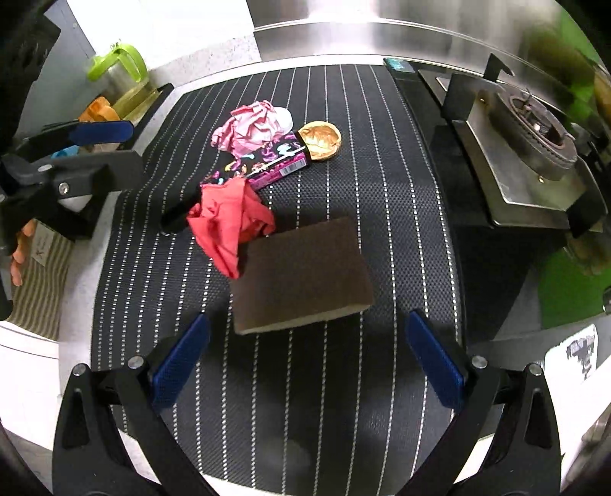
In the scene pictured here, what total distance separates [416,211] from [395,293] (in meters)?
0.059

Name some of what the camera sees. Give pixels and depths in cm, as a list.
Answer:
- red paper (228, 225): 11.4 cm
- brown sponge (301, 273): 11.6 cm

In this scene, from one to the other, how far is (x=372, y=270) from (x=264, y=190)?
96mm

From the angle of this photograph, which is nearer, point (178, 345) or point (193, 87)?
point (178, 345)

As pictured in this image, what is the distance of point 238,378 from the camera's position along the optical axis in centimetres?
12.3

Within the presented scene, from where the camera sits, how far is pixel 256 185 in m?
0.151

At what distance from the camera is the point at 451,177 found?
15.0 cm

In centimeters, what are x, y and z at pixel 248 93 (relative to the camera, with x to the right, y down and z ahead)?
(-7.0, -18.8, 23.6)

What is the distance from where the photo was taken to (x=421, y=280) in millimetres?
130

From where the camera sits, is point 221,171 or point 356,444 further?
point 221,171

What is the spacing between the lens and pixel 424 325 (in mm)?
89

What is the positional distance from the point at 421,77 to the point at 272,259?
27.7 cm

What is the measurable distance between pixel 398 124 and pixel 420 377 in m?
0.202

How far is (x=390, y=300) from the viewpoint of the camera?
0.129m

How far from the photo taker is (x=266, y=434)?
0.350 ft

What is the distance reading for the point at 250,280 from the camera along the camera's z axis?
0.119m

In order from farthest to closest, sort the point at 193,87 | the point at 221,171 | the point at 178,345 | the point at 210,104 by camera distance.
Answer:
the point at 193,87, the point at 210,104, the point at 221,171, the point at 178,345

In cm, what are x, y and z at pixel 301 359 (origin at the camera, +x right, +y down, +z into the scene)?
(-0.3, 6.5, 12.3)
